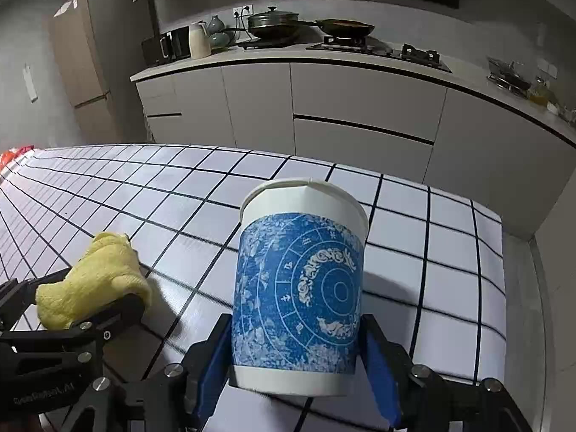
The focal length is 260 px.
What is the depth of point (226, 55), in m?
1.12
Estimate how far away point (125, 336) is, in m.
0.14
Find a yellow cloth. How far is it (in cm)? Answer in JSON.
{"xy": [107, 273], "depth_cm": 12.2}
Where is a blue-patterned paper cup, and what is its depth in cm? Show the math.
Location: (305, 230)
Endpoints: (235, 282), (360, 291)
Size in pixels = sqrt((360 - 235)**2 + (291 - 282)**2) = 125 px
Physical size ~ 5.2 cm
Depth = focal length * physical size / size in pixels = 260 * 5.2 / 125 = 10.8 cm
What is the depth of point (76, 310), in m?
0.10
